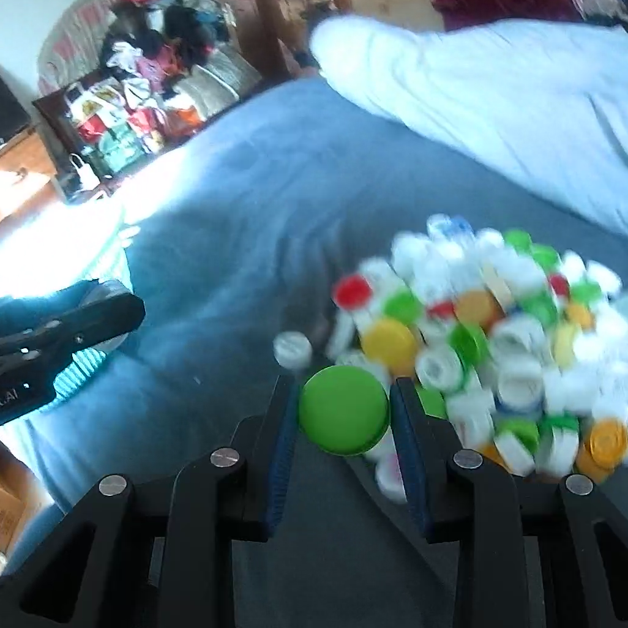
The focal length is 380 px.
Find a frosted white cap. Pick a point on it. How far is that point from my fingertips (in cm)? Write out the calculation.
Where the fingertips would meet: at (341, 392), depth ≈ 12.9 cm
Frosted white cap: at (436, 364), depth ≈ 23.5 cm
Ahead = object depth - fingertip depth = 23.5 - 12.9 = 10.6 cm
Right of the fingertips ≈ 6.3 cm
Down from the fingertips ≈ 1.3 cm
Distance = sqrt(ahead^2 + right^2 + down^2) = sqrt(10.6^2 + 6.3^2 + 1.3^2) = 12.4 cm
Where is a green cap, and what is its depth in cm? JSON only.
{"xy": [344, 414], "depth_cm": 10.9}
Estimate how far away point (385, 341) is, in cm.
27.0
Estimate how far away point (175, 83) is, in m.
1.556
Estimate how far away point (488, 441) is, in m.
0.201
